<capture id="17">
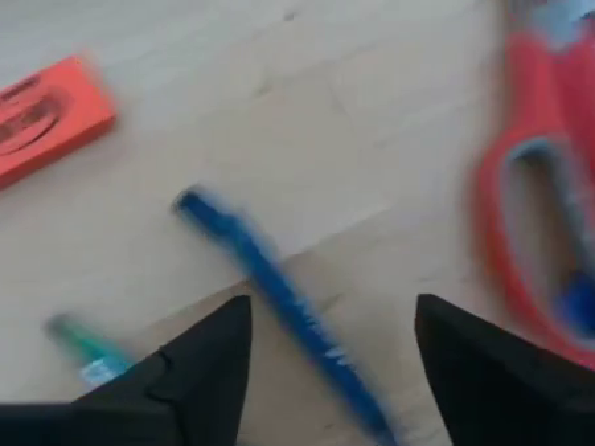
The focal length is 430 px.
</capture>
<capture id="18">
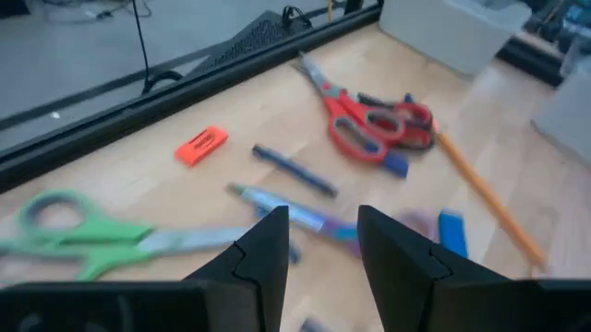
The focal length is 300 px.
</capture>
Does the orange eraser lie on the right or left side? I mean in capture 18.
left
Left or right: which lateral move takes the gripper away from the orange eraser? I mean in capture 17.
right
